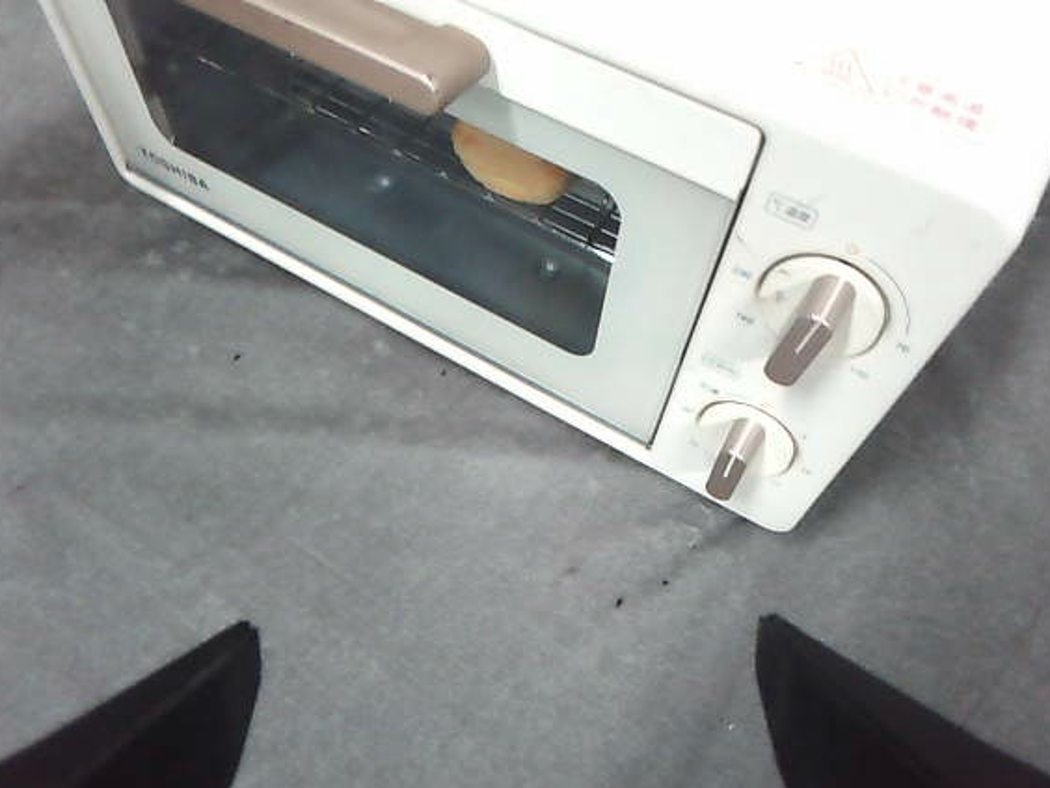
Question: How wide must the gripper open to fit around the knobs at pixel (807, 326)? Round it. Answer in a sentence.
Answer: The real width of the knobs at pixel (807, 326) is roughly 3 centimetres.

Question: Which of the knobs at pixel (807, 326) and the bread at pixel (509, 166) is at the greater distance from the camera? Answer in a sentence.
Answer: Given the knobs at pixel (807, 326) and the bread at pixel (509, 166), the farther one from the lens is the bread.

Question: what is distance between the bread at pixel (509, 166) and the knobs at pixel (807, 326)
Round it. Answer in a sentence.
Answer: The distance of the bread at pixel (509, 166) from the knobs at pixel (807, 326) is about 13 centimetres.

